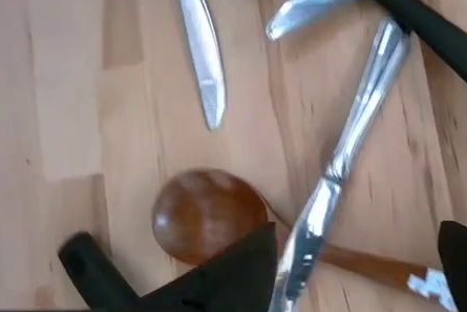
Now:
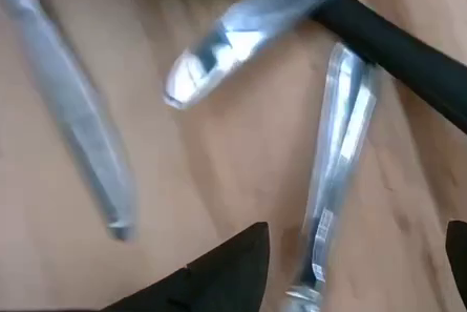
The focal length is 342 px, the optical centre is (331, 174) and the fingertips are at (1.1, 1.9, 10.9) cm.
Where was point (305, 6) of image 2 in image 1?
out of view
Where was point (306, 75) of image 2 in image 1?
[360, 35]
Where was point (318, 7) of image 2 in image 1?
out of view
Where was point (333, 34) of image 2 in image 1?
[383, 9]
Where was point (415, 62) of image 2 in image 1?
[436, 27]
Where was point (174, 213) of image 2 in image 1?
[252, 119]
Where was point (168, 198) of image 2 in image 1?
[250, 108]
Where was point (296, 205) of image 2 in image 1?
[338, 125]
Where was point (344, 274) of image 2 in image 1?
[364, 176]
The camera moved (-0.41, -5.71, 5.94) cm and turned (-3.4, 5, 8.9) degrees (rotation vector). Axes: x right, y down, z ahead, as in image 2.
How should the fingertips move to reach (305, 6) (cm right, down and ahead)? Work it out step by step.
Match in image 1: out of view, so can't triangulate
Estimated depth ~ 14.4 cm
Right of the camera = (x - centre x) * depth / focal length = (305 - 331) * 14.4 / 342 = -1.1 cm
Down from the camera = (y - centre y) * depth / focal length = (6 - 174) * 14.4 / 342 = -7.1 cm
From the fingertips = (right, down, depth) - fingertips = (-1.1, -7.1, 14.4) - (1.1, 1.9, 10.9) = (-2.2, -9.0, 3.5) cm
Between the fingers? no
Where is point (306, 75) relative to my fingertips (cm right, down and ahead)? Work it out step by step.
Match in image 1: (360, 35)
Lens distortion: small
With the camera's turn undone = (360, 35) rotated by (3.4, -5, -8.9) degrees = (307, 10)
Shift in y = 10 - 75 = -65 px
Pixels from centre = 10 - 174 = -164 px
Depth = (focal length * move down - pixels from centre * move ahead) / shift = (342 * (-5.71) - (-164) * 5.94) / (-65) = (-1952.82 - (-974.16)) / (-65) = -978.66 / (-65) = 15.1 cm
Right of the camera = (x - centre x) * depth / focal length = (306 - 331) * 15.1 / 342 = -1.1 cm
Down from the camera = (y - centre y) * depth / focal length = (75 - 174) * 15.1 / 342 = -4.4 cm
From the fingertips = (right, down, depth) - fingertips = (-1.1, -4.4, 15.1) - (1.1, 1.9, 10.9) = (-2.2, -6.3, 4.2) cm
Between the fingers? no
